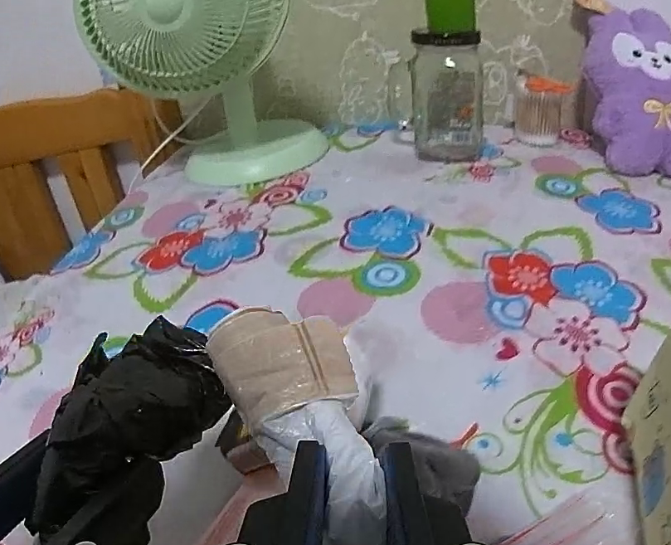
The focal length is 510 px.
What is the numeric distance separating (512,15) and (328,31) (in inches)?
9.21

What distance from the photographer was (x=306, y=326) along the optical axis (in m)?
0.144

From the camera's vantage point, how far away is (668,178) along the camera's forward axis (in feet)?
1.561

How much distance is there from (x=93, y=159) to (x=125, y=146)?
58mm

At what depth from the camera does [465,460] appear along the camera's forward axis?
193 millimetres

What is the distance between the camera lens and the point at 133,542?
0.112 meters

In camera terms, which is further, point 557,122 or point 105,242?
point 557,122

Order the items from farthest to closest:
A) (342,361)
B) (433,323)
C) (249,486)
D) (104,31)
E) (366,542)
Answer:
1. (104,31)
2. (433,323)
3. (249,486)
4. (342,361)
5. (366,542)

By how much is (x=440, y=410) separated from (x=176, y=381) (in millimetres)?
162

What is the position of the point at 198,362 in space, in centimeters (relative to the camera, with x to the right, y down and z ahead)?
(-4.3, 2.8, 15.5)

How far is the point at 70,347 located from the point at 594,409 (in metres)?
0.356

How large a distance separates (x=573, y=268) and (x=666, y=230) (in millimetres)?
125

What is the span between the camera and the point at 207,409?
14.8cm

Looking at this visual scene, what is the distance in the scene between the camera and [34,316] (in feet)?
1.276

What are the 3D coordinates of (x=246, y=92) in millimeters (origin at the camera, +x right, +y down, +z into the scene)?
(-102, -210, 561)

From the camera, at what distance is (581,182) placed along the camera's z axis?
47.4 cm

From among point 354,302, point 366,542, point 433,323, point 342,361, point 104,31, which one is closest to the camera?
point 366,542

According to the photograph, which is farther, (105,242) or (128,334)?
(105,242)

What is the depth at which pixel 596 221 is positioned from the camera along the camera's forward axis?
16.08 inches

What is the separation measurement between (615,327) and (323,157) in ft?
1.271

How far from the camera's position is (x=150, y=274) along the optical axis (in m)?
0.415

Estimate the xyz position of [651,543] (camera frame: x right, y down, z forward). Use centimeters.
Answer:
(13.1, 10.9, 15.9)

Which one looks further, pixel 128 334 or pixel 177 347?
pixel 128 334
